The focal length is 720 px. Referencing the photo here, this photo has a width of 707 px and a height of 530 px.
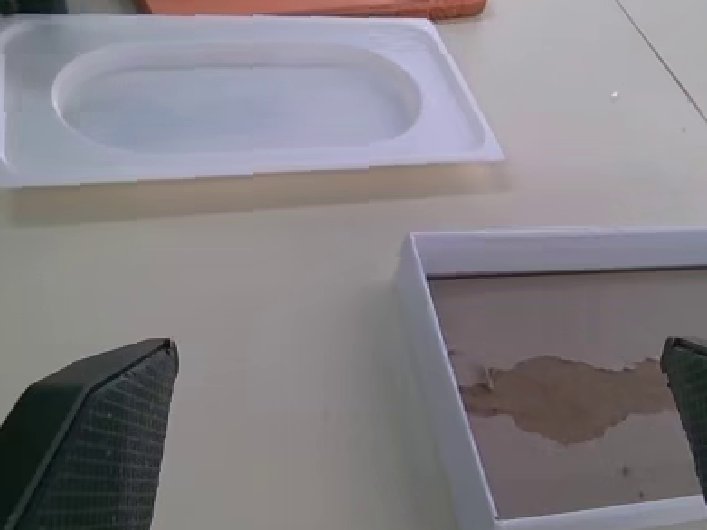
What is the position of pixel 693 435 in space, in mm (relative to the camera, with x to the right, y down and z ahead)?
(46, 23, 94)

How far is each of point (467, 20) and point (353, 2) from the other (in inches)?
2.81

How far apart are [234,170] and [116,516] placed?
0.205 metres

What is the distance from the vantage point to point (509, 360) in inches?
9.29

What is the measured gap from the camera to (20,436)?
0.067m

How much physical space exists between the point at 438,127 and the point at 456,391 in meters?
0.142

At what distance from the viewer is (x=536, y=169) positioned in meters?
0.312

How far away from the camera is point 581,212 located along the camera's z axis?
298 mm

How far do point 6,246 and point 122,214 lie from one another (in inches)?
1.53

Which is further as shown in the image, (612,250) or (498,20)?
(498,20)

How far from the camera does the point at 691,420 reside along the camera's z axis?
94 mm

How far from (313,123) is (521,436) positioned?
0.515ft

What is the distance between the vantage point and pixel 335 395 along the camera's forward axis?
21.7 centimetres

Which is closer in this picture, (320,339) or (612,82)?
(320,339)

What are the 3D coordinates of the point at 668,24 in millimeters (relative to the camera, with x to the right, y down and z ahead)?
(186, -142, 427)

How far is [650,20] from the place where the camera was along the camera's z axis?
16.80 inches

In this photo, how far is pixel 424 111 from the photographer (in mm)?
313

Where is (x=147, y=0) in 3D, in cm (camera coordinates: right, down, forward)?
(-9.0, -11.5, 31.8)

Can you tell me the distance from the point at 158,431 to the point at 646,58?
0.381 meters

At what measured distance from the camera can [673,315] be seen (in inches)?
10.47

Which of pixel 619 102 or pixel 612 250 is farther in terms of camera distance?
pixel 619 102
